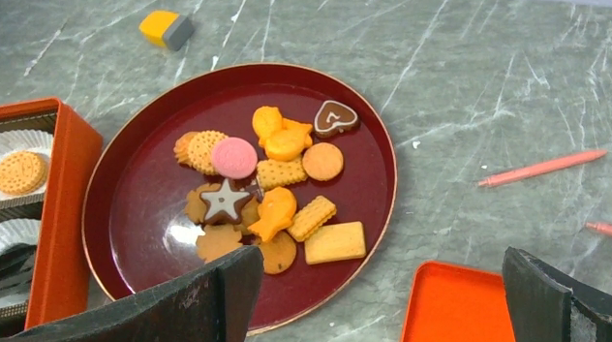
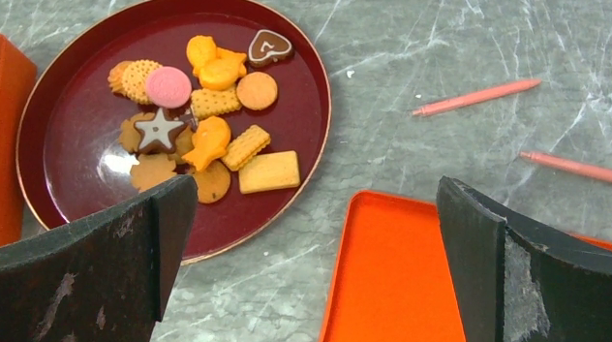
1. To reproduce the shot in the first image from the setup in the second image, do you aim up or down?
up
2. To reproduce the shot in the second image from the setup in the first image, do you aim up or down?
down
